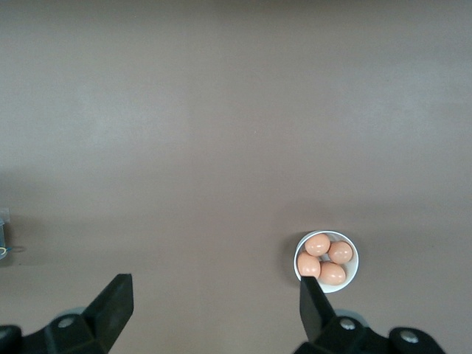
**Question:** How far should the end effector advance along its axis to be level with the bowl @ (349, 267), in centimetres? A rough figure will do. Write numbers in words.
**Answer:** thirty-five centimetres

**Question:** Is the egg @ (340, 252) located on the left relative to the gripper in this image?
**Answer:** no

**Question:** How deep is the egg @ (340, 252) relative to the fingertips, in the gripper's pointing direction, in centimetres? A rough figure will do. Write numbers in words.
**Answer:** thirty-four centimetres

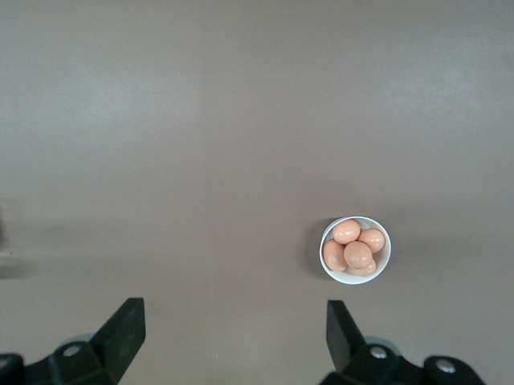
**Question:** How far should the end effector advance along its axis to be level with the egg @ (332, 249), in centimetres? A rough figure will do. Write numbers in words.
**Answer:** thirty-four centimetres

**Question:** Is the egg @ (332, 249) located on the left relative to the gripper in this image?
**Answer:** no

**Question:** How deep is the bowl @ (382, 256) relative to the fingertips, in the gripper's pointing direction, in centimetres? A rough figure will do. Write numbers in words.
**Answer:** thirty-five centimetres

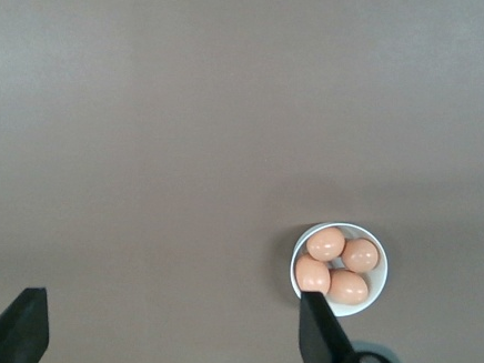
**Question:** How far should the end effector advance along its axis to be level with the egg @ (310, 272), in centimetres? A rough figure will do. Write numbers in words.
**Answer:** thirty-four centimetres

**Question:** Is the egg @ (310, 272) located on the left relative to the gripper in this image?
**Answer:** no

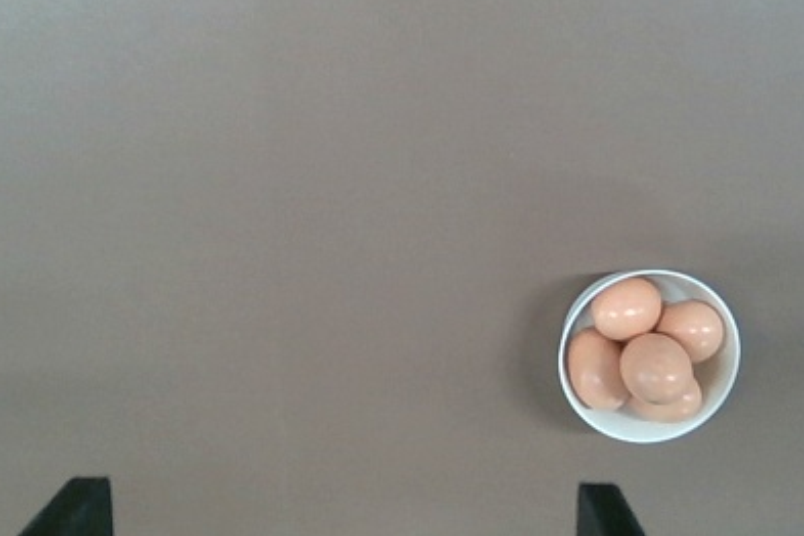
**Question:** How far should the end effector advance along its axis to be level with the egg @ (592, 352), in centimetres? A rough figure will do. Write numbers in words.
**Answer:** thirty-four centimetres

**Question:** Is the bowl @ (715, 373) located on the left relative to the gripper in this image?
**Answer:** no

